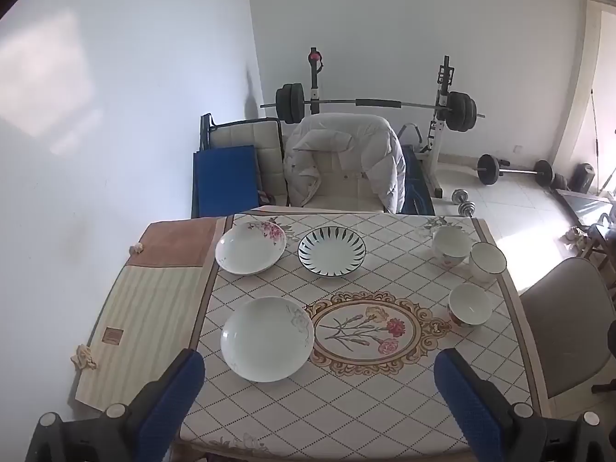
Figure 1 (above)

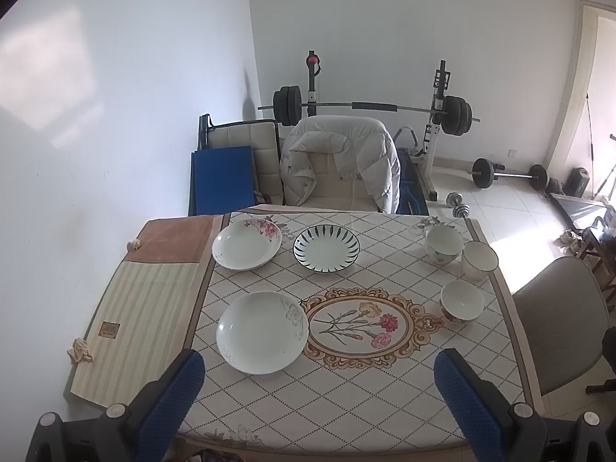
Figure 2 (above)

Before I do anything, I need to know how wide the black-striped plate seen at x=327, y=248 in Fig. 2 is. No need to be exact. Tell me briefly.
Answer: The black-striped plate seen at x=327, y=248 in Fig. 2 measures 187mm across.
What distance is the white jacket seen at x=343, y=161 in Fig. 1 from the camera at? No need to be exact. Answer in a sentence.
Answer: The white jacket seen at x=343, y=161 in Fig. 1 sits 1280mm from the camera.
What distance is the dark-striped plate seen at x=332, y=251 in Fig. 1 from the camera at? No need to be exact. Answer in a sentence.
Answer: The dark-striped plate seen at x=332, y=251 in Fig. 1 sits 781mm from the camera.
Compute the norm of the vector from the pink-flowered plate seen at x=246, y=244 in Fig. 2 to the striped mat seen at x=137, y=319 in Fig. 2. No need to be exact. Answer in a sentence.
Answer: The segment joining the pink-flowered plate seen at x=246, y=244 in Fig. 2 and the striped mat seen at x=137, y=319 in Fig. 2 has a length of 393mm.
